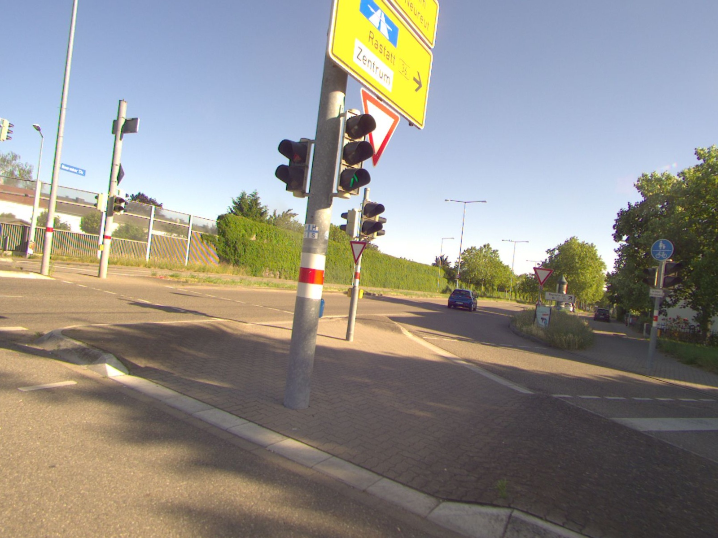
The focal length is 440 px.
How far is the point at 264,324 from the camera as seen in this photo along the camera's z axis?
35.9 feet

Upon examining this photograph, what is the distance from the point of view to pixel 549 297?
2714cm

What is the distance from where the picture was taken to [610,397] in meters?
7.70

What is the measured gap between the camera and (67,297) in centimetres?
1108

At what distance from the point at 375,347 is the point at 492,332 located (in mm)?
9085

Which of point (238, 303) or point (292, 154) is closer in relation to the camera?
point (292, 154)

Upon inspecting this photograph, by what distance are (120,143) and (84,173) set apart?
1.68 meters

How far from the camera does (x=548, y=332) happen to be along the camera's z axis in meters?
15.2

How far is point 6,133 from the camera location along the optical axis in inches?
800

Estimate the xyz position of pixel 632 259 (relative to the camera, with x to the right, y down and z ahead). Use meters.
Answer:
(17.05, -0.55, 26.49)

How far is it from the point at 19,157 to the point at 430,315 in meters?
91.2

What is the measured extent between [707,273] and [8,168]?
103 metres

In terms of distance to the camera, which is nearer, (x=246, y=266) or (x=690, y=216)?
(x=690, y=216)

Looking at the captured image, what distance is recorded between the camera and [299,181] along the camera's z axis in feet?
16.0

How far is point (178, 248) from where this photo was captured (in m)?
41.6

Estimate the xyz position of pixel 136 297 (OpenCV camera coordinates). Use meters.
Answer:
(-6.15, 0.78, 12.75)

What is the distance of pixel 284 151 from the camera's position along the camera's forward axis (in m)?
5.02

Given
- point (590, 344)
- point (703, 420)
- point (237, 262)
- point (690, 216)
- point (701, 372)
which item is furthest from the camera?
point (237, 262)

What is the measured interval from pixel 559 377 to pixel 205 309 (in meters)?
9.07

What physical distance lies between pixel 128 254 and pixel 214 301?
27.1 metres

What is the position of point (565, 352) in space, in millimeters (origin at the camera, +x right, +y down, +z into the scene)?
(6714, 2618, 13915)

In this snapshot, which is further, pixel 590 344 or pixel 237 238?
pixel 237 238

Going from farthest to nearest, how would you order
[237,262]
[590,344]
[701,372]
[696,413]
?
[237,262] > [590,344] > [701,372] > [696,413]
